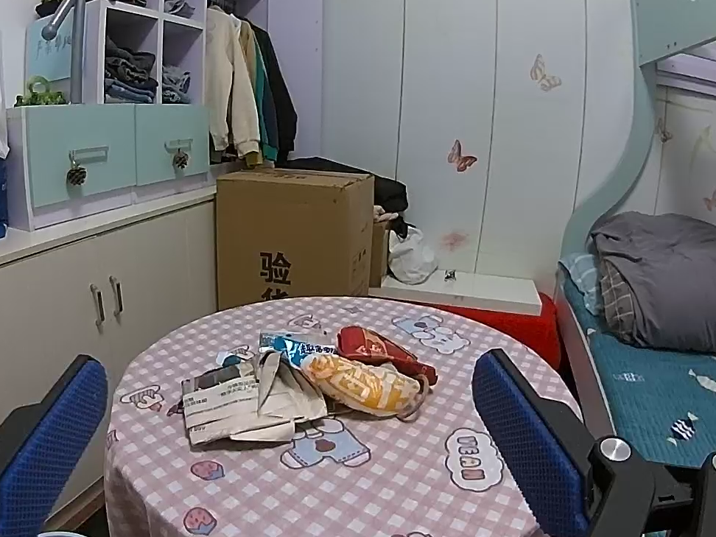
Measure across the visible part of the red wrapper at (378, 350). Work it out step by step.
Actual size ≈ 12.2 cm
Opposite edges: (337, 336), (435, 371)
Size in the image = √((435 - 337)² + (371 - 336)²) = 104 px
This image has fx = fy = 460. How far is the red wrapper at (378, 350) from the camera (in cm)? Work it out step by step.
Depth = focal length · actual size / size in the image = 460 · 12.2 / 104 = 54.0 cm
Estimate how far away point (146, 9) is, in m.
1.21
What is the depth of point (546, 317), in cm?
150.8
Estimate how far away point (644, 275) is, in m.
1.07
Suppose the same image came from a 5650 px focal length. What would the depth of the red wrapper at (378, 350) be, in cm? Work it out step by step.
Depth = focal length · actual size / size in the image = 5650 · 12.2 / 104 = 662.8 cm
